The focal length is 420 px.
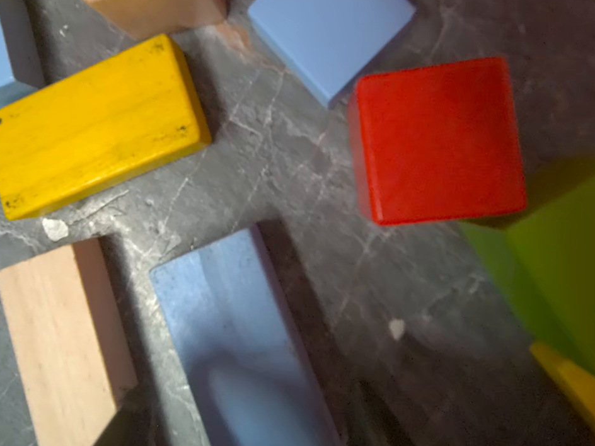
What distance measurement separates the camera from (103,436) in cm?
7.8

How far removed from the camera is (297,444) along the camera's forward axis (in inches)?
4.27

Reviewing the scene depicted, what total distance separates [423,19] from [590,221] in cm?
6.1

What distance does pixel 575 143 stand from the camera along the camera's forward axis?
0.115 meters

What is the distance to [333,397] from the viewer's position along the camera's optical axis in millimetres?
123

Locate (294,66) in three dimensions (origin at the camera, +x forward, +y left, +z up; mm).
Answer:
(105, 1, 37)

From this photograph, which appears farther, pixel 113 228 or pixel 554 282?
pixel 113 228

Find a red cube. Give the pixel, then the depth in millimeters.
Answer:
[437,141], 88 millimeters

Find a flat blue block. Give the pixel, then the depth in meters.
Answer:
(329,12), 0.100 meters

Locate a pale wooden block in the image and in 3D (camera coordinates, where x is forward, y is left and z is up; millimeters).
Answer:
(61, 343), at (109, 63, -30)

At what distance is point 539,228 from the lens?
0.088 meters

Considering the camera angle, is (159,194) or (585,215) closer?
(585,215)

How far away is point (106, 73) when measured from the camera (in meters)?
0.104

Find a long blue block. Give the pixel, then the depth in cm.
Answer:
(225, 318), 10.7 cm

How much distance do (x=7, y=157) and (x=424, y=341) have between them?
12.1cm

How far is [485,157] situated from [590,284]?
2.9 cm

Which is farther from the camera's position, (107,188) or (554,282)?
(107,188)

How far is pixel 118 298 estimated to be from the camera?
0.123 meters

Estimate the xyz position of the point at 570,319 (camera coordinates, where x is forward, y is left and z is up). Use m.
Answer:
(0.089, -0.050, -0.016)

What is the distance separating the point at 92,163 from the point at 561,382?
4.83 inches

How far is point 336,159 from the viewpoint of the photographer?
0.386 ft
